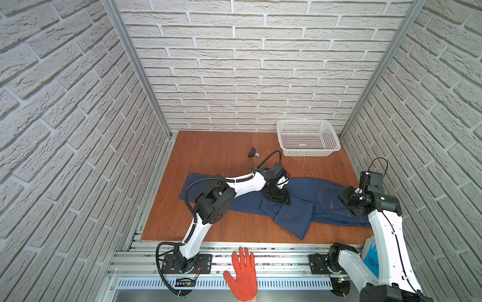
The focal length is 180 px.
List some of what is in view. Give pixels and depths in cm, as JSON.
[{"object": "small black clip object", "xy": [252, 153], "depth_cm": 112.1}, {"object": "white plastic laundry basket", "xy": [296, 137], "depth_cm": 123.4}]
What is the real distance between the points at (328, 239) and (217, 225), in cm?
51.4
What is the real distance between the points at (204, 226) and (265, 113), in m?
0.80
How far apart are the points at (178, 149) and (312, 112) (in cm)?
88.7
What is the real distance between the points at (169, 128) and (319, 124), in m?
1.02
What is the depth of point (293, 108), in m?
1.14
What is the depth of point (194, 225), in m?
0.57
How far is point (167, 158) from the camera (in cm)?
112.4
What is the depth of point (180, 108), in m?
1.13
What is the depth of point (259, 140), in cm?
122.2
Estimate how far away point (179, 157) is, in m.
1.12
